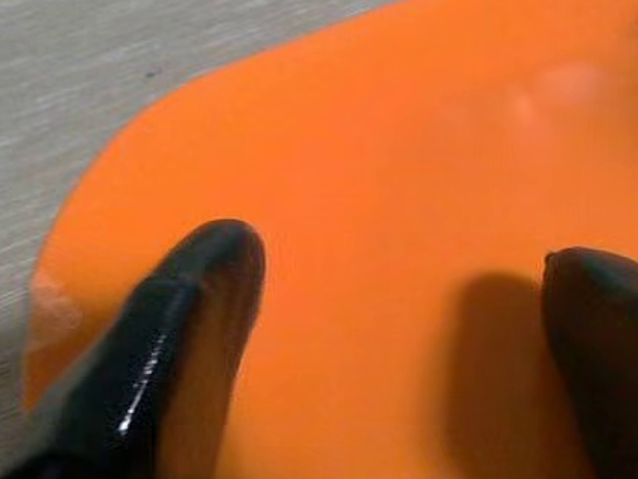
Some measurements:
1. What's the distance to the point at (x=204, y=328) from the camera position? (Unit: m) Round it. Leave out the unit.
0.07
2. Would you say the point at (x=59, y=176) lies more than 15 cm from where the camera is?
Yes.
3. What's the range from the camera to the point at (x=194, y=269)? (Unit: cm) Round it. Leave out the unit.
8
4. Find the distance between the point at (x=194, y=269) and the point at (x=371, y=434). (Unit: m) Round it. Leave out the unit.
0.04
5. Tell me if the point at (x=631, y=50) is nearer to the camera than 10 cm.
No.
